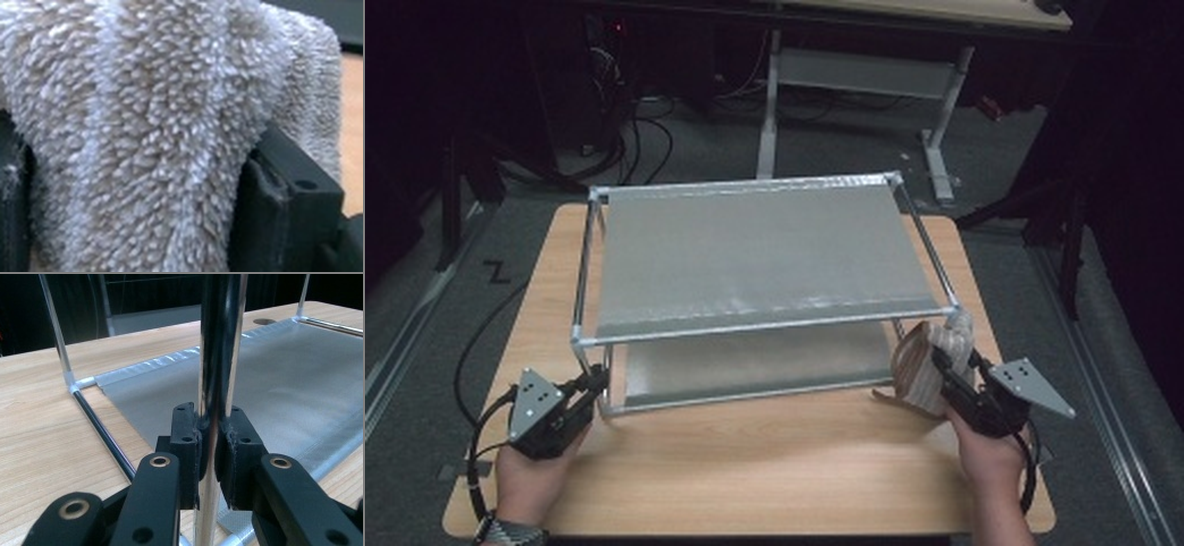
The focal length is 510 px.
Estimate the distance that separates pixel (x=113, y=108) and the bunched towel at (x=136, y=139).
0.6cm
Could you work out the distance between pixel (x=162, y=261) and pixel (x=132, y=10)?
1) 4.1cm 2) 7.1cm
1
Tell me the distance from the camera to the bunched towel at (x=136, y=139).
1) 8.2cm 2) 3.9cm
1
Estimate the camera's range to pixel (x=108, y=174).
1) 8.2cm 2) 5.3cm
1
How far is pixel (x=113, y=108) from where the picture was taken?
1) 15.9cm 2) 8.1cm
2
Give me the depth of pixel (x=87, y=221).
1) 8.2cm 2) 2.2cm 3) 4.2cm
1
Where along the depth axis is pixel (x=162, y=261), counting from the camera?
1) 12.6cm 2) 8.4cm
2
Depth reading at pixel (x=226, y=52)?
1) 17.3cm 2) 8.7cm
2
